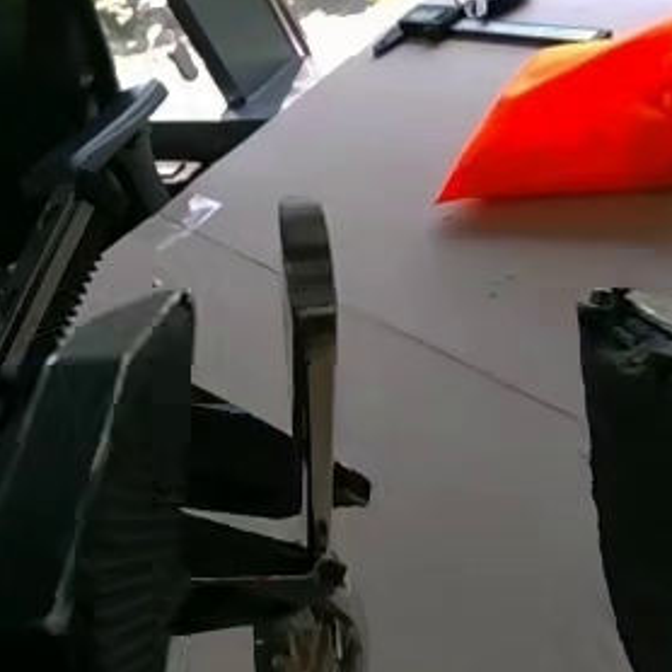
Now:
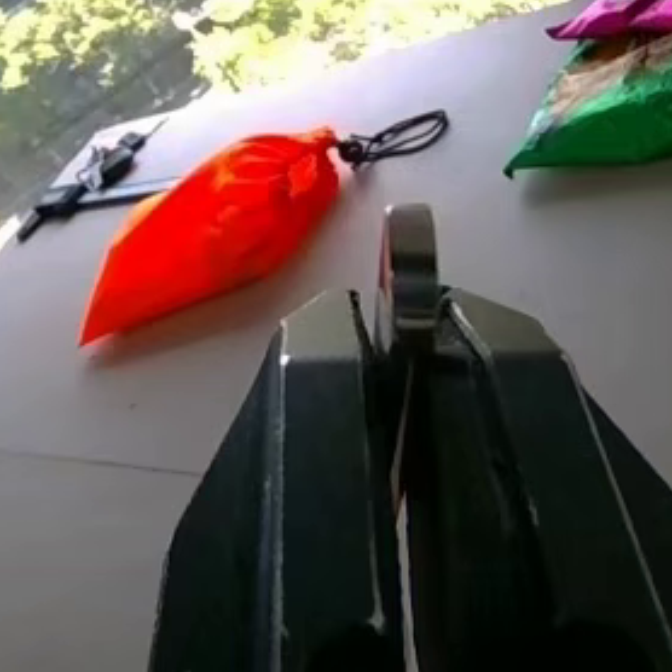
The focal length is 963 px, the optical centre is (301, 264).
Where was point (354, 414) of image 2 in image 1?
on the gripper
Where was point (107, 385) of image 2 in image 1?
[463, 259]
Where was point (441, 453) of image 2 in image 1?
on the gripper
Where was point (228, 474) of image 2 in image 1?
on the gripper
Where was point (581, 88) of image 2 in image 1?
out of view
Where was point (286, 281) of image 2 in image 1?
out of view
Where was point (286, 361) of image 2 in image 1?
on the gripper
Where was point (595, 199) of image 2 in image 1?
out of view
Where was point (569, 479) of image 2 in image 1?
on the gripper
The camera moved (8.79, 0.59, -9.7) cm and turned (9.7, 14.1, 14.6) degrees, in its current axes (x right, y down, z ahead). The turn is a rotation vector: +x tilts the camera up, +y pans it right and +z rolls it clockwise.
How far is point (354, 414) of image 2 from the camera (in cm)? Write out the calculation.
In image 1: it moves with the camera, so can't triangulate
Depth by eye ≈ 7.1 cm
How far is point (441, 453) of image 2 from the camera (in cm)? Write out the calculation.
In image 1: it moves with the camera, so can't triangulate
Depth by eye ≈ 7.1 cm
